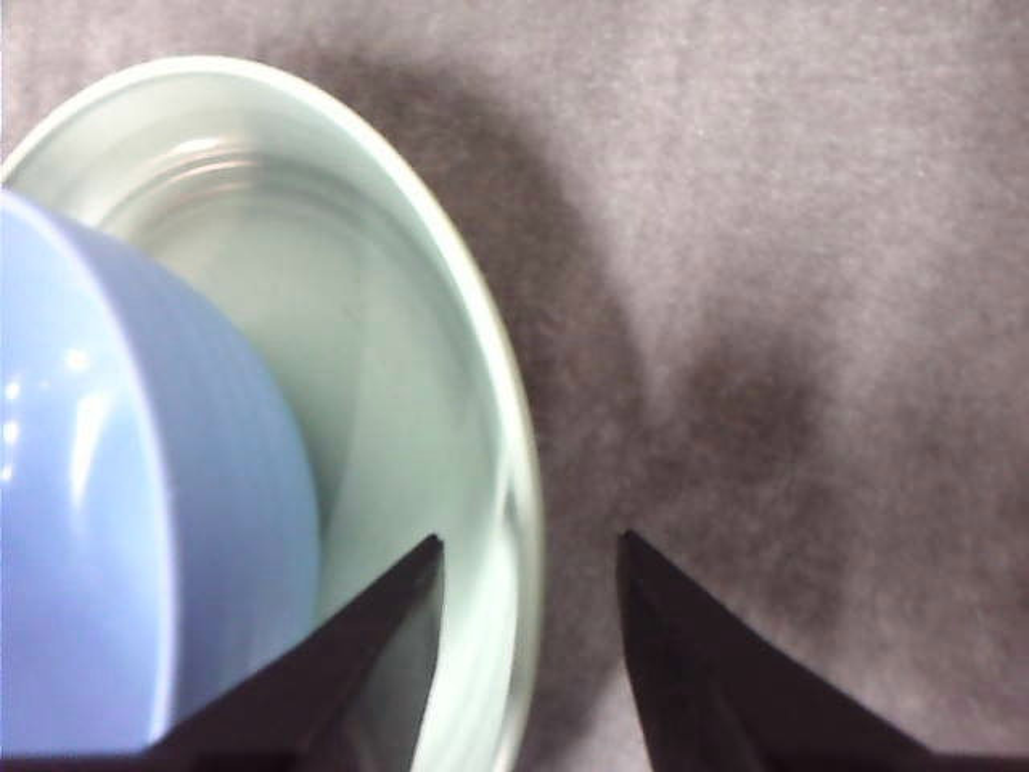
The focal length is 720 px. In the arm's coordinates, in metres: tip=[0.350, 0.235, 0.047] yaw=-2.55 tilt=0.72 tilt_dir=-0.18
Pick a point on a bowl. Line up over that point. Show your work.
Bowl: pixel (113, 484)
Where the gripper would land: (533, 558)
Gap right in the picture ~ -0.106 m
Gap up in the picture ~ 0.010 m
Picture right, in the arm's axes = (cos(yaw), sin(yaw)) = (cos(-2.55), sin(-2.55)) = (-0.830, -0.558)
Picture up, in the arm's axes = (-sin(yaw), cos(yaw)) = (0.558, -0.830)
Move = gap right * picture right + gap up * picture up = -0.106 * (-0.830, -0.558) + 0.010 * (0.558, -0.830) = (0.094, 0.051) m
Target = tip + move = (0.350, 0.235) + (0.094, 0.051) = (0.444, 0.286) m
Length of the move = sqrt(0.094**2 + 0.051**2) = 0.107 m
Already lined up (within 0.02 m)? 0.107 >= 0.02, so no
